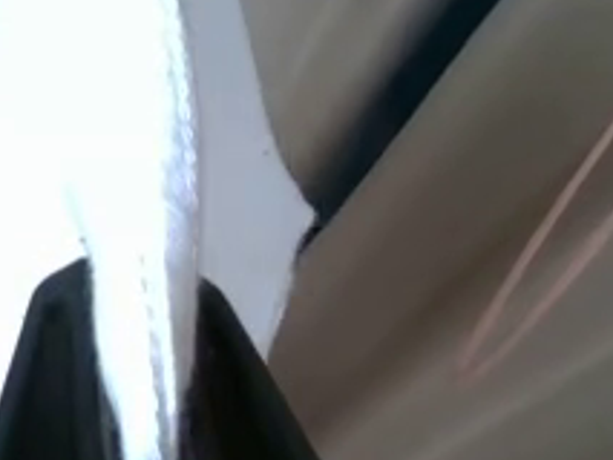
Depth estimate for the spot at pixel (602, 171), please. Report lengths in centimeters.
Estimated at 82 cm.
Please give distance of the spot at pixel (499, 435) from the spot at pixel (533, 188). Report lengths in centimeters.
Around 29 cm.
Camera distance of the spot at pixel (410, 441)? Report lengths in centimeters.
Its depth is about 117 cm.
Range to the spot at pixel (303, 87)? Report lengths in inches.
39 in.
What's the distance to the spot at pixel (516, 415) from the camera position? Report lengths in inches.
The depth is 39 in.
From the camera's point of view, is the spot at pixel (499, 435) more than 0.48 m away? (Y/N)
Y.
